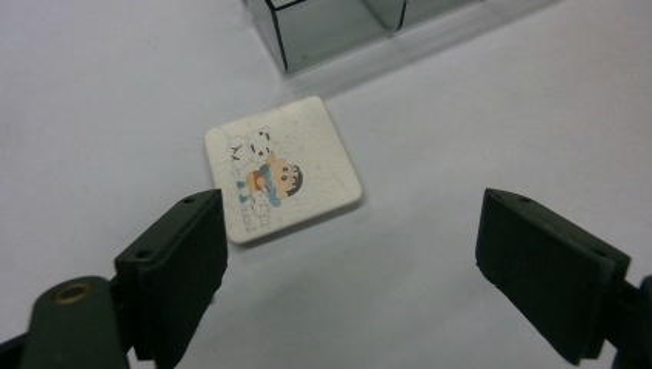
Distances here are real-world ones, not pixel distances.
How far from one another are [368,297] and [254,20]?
0.524ft

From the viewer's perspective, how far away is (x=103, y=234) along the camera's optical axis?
0.14 meters

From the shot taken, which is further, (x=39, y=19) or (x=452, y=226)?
(x=39, y=19)

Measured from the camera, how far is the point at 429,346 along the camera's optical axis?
0.12 metres

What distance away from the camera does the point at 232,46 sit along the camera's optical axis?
0.592 feet

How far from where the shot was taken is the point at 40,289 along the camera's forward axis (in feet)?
0.43

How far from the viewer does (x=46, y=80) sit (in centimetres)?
17.7

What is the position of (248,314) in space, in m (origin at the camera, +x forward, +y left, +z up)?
(0.123, 0.028, -0.049)

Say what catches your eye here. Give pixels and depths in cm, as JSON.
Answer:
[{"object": "small square white tile", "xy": [282, 166], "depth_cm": 14.4}]

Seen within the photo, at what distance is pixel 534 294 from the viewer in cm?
7.3

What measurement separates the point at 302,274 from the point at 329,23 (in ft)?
0.34

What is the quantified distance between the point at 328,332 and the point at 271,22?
122mm

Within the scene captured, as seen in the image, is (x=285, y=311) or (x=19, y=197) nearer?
(x=285, y=311)

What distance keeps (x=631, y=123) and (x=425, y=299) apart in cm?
12.5

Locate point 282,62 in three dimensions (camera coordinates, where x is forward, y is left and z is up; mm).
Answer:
(153, 19, 56)

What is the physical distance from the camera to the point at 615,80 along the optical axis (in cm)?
15.9

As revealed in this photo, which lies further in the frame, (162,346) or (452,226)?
(452,226)

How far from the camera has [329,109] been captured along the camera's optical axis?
16.0 cm
